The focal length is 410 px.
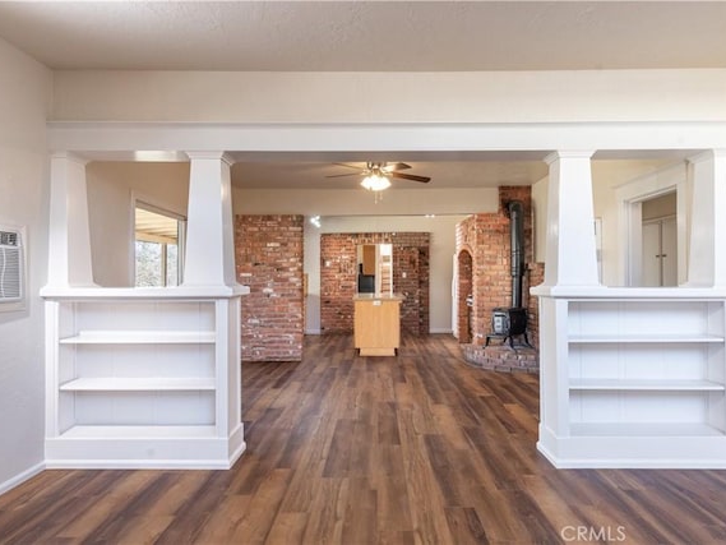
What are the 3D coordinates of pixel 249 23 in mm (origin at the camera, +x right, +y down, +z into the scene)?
(-638, -1402, 2315)

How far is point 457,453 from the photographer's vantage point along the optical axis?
9.66 feet

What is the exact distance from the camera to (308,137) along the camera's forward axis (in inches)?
113

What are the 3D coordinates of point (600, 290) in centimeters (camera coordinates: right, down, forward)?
(163, 12, 276)

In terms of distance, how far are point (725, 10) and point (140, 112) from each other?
3571 mm

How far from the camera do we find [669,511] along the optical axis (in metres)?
2.22

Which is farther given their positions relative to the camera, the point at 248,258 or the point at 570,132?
the point at 248,258

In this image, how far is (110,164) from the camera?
3506 mm

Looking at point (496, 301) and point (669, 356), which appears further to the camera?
point (496, 301)

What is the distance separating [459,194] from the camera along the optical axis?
6.48 metres

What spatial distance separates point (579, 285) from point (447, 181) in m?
3.54

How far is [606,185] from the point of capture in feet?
15.0

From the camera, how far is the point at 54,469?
2.81 m

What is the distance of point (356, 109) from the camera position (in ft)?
9.36

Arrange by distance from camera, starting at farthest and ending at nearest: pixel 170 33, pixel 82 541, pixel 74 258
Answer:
pixel 74 258 > pixel 170 33 > pixel 82 541

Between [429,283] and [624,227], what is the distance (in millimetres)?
5475

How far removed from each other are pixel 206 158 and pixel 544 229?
195 inches

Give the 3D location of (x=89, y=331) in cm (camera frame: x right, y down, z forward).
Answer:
(-203, 44, 309)

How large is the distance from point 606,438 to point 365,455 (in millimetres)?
1671

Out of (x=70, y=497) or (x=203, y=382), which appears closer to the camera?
(x=70, y=497)

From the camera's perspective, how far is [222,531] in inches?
82.6

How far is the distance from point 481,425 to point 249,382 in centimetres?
290

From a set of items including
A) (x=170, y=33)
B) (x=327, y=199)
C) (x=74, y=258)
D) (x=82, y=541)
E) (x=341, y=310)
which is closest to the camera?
(x=82, y=541)
